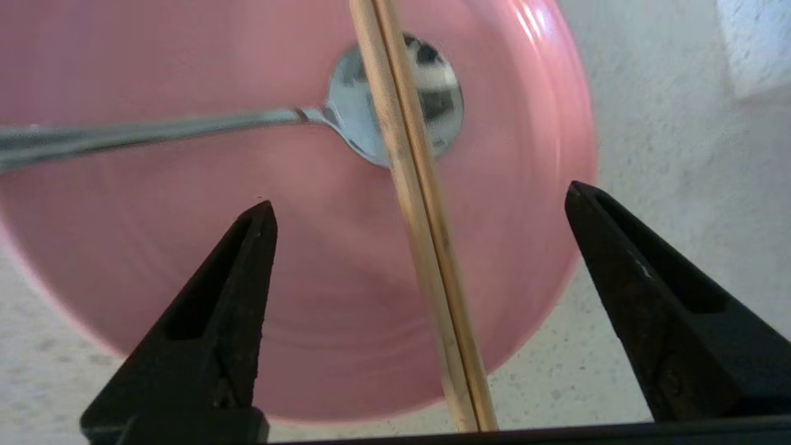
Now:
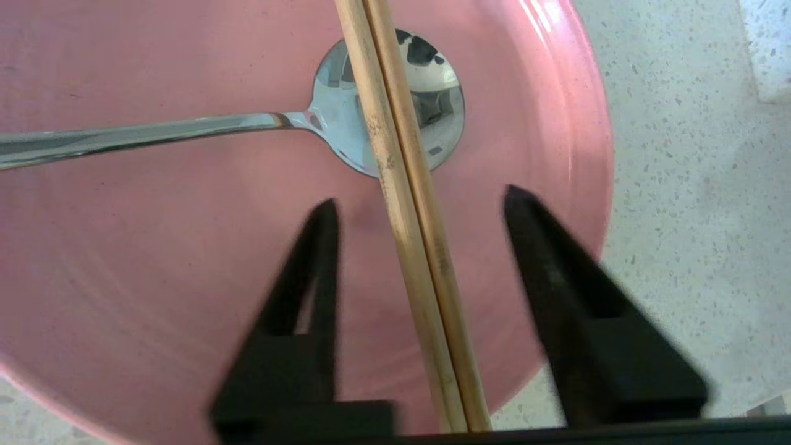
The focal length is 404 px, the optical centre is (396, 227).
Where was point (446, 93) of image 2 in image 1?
[447, 91]
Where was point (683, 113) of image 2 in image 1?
[663, 110]
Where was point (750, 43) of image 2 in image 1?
[727, 45]
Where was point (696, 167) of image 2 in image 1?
[675, 160]
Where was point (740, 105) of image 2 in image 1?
[717, 103]
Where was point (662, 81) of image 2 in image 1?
[644, 81]
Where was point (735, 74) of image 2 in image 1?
[712, 74]
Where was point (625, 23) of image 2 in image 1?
[609, 26]
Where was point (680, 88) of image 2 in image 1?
[661, 87]
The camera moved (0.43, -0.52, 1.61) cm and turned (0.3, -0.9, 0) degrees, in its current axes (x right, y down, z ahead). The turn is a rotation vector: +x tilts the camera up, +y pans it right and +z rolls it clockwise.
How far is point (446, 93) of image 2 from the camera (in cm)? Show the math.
Same point in image 1: (447, 91)
Lens distortion: small
Corrected for the turn = (447, 91) rotated by (-0.3, 0.9, 0) degrees = (453, 93)
Shift in x = 453 - 446 = 7 px, too small to triangulate
Depth by eye ≈ 16.3 cm
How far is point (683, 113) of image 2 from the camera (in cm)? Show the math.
Same point in image 1: (663, 110)
Lens distortion: small
Corrected for the turn = (663, 110) rotated by (-0.3, 0.9, 0) degrees = (672, 111)
Shift in x = 672 - 683 = -11 px
Pixels from centre = 672 - 396 = 276 px
Depth = (focal length × move right - pixels from centre × move ahead) / shift = (404 × 0.43 - 276 × 1.61) / (-11) = (173.72 - 444.36) / (-11) = -270.64 / (-11) = 24.6 cm
